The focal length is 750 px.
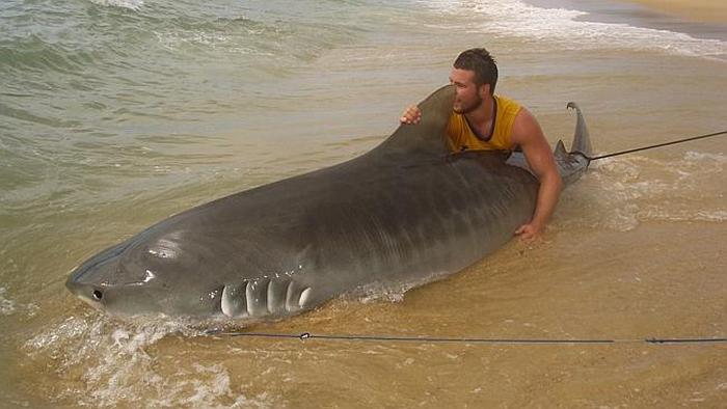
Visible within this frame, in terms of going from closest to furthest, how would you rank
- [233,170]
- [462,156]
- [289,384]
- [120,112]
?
[289,384], [462,156], [233,170], [120,112]

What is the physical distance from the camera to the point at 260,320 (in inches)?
125

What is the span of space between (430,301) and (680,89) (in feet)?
18.6

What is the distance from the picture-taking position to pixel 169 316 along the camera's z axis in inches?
119

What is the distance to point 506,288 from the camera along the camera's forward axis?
368cm

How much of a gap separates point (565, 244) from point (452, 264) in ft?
2.67

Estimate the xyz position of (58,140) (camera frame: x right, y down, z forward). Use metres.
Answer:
(-2.49, -0.52, 6.13)

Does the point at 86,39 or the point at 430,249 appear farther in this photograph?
the point at 86,39

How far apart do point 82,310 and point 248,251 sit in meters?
0.80

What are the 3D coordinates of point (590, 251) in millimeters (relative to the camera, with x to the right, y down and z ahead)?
(1231, 256, 4066)

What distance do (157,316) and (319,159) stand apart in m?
2.86

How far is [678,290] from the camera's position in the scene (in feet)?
11.6

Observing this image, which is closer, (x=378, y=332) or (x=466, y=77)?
(x=378, y=332)

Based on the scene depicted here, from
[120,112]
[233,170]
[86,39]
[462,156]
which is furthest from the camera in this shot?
[86,39]

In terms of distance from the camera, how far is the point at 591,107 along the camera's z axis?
736cm

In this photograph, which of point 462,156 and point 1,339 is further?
point 462,156

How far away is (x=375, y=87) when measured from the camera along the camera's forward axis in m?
8.62

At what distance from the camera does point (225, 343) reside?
120 inches

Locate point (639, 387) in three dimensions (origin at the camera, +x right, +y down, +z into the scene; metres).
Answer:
(1.01, 0.67, 2.73)

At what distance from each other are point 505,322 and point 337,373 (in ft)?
2.81

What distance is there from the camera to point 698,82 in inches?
328

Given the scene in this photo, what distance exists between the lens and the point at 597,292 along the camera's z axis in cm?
358

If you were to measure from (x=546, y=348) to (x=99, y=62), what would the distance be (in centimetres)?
797
